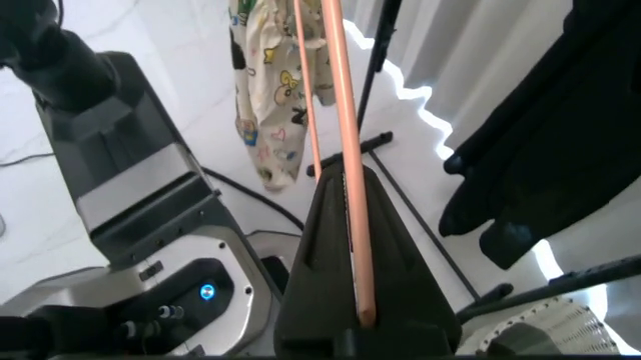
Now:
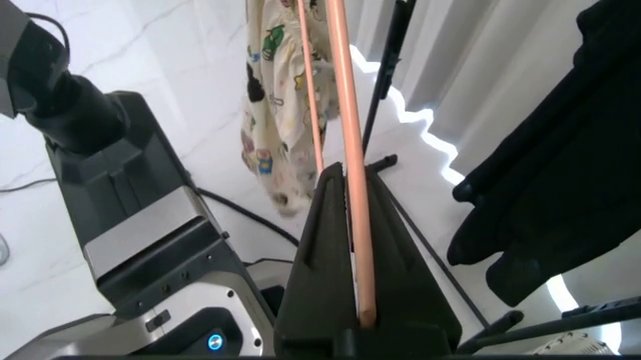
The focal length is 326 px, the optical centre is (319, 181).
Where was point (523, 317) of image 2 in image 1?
[512, 289]
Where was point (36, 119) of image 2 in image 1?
[23, 72]
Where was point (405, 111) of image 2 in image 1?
[403, 88]
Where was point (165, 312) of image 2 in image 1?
[158, 263]
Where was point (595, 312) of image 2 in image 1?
[580, 276]
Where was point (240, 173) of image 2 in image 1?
[235, 149]
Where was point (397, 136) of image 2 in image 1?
[393, 113]
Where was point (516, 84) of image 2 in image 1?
[512, 58]
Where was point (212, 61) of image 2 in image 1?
[207, 36]
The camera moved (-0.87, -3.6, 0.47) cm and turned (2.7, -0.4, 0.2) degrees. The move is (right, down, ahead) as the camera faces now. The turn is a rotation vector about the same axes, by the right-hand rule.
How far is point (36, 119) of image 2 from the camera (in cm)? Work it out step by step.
Same point in image 1: (23, 72)
Lens distortion: too large to triangulate
Estimated depth ~ 38.2 cm
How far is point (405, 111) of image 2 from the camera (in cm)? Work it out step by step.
Same point in image 1: (403, 88)
Lens distortion: small
With the camera's turn undone = (403, 88) rotated by (-2.7, 0.4, -0.2) degrees = (404, 104)
Shift in y = 104 - 111 = -7 px, too small to triangulate
Estimated depth ~ 151.7 cm
